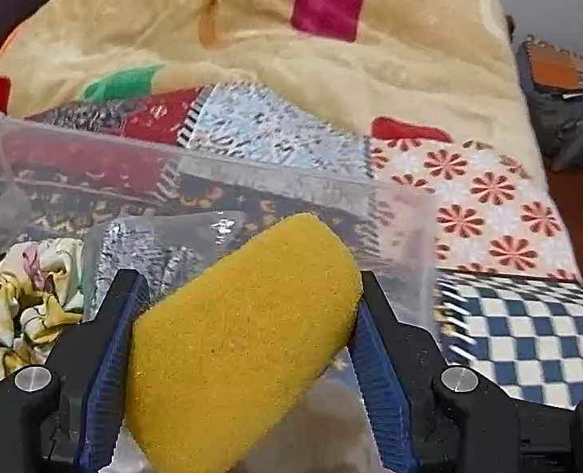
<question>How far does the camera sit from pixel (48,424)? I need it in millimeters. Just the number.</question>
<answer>70</answer>
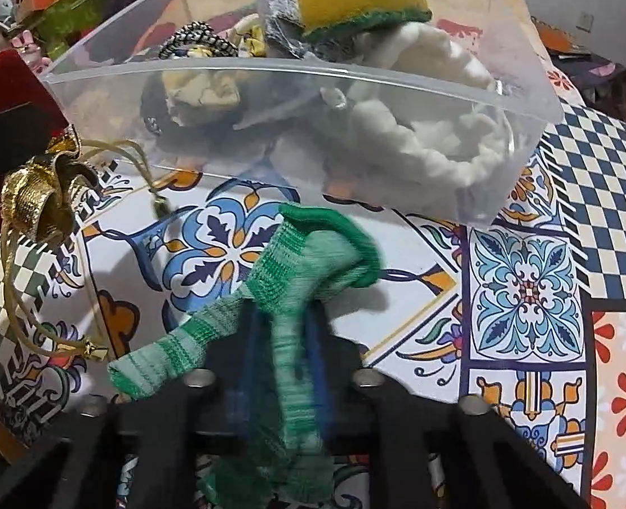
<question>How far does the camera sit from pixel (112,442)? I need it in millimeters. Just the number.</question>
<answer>58</answer>
